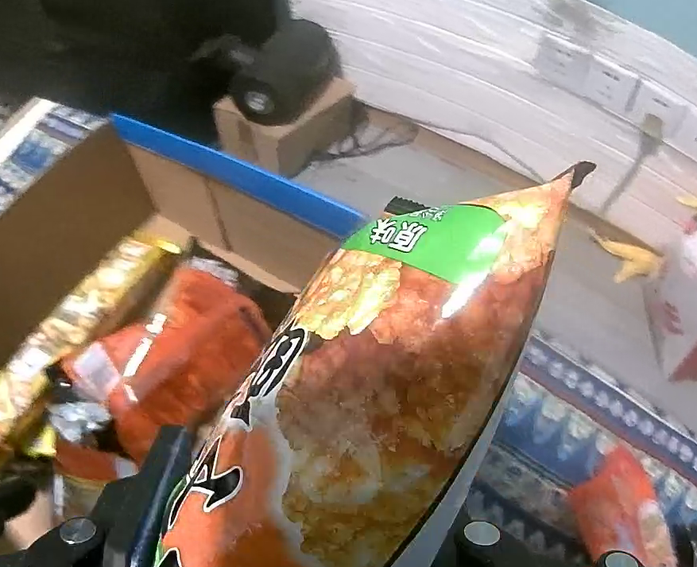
* **depth at point (327, 366):** 73 mm.
* **point (458, 28) depth value:** 746 mm.
* **camera-to-point (144, 452) distance:** 244 mm.
* **point-to-point distance point (458, 28)–point (8, 75):** 758 mm.
